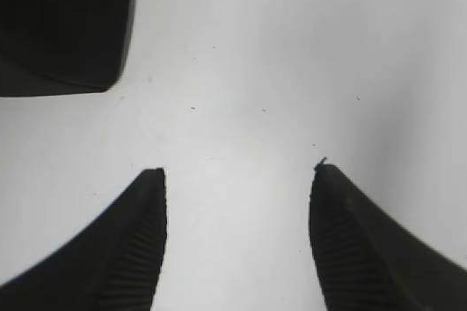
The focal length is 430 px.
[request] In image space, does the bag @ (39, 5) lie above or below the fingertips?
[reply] Above.
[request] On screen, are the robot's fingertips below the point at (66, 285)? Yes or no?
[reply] No.
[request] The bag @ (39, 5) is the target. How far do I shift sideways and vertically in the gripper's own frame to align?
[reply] 105 mm left, 29 mm up.
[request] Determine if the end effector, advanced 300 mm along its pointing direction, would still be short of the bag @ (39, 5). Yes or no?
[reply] No.
